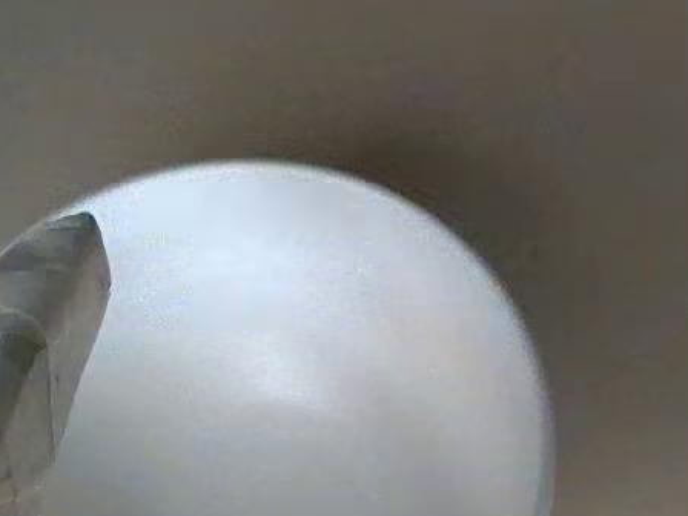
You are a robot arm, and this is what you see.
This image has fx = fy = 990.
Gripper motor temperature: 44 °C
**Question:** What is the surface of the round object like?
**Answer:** Plain, smooth and slightly shiny

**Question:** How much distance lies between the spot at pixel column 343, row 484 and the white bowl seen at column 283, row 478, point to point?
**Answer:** 0.5 inches

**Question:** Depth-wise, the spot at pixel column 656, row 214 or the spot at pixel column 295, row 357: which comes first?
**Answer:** The spot at pixel column 295, row 357

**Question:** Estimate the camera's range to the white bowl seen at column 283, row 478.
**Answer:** 8.5 inches

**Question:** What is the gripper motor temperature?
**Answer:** The gripper motor temperature is 44 °C.

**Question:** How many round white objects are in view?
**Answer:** There is one round white object in view.

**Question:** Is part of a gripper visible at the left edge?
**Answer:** Yes, part of a gripper is visible at the left edge.

